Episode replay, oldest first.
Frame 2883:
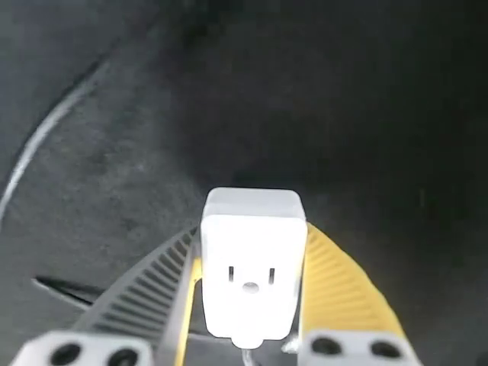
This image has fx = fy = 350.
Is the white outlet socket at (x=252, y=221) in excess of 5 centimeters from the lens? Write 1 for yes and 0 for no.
1
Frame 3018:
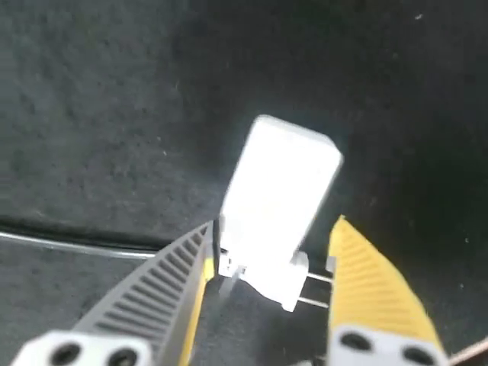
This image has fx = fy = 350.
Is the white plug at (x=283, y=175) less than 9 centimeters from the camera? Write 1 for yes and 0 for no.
0
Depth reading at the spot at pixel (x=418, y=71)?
Relative to the camera, the spot at pixel (x=418, y=71) sits at a depth of 12 centimeters.
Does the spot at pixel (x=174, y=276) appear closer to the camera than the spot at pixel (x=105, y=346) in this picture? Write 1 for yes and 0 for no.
0
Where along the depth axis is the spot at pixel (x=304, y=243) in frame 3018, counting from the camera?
Measured from the camera, the spot at pixel (x=304, y=243) in frame 3018 is 15 centimeters away.
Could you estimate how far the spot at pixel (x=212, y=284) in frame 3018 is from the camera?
The estimated depth of the spot at pixel (x=212, y=284) in frame 3018 from the camera is 16 centimeters.
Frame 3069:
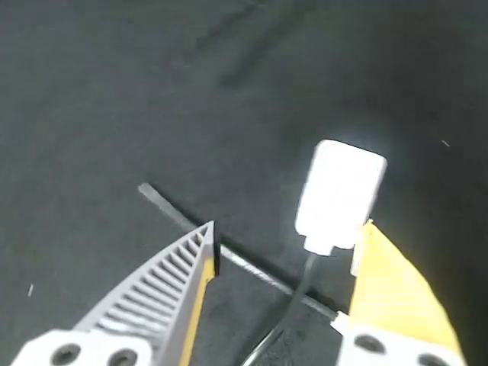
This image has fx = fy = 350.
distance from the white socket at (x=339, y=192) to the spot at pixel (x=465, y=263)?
A string stretched from the white socket at (x=339, y=192) to the spot at pixel (x=465, y=263) would measure 8 centimeters.
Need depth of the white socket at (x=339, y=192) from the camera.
From the viewpoint of this photo, the white socket at (x=339, y=192) is 17 centimeters away.
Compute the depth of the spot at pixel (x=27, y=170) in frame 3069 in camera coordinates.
The spot at pixel (x=27, y=170) in frame 3069 is at a depth of 21 centimeters.
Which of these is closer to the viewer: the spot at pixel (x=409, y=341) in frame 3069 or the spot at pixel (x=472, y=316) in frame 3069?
Weighing the spot at pixel (x=409, y=341) in frame 3069 against the spot at pixel (x=472, y=316) in frame 3069 for camera distance, the nearer is the spot at pixel (x=409, y=341) in frame 3069.
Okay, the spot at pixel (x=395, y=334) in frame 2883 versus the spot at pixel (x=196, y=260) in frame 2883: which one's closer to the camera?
The nearer to the camera, of the spot at pixel (x=395, y=334) in frame 2883 and the spot at pixel (x=196, y=260) in frame 2883, is the spot at pixel (x=395, y=334) in frame 2883.
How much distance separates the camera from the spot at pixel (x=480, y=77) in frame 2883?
The distance from the camera to the spot at pixel (x=480, y=77) in frame 2883 is 10 centimeters.
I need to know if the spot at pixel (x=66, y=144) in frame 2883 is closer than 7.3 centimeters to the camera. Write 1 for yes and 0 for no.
0
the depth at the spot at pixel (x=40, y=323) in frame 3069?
Along the camera's viewing axis, the spot at pixel (x=40, y=323) in frame 3069 is 21 centimeters out.
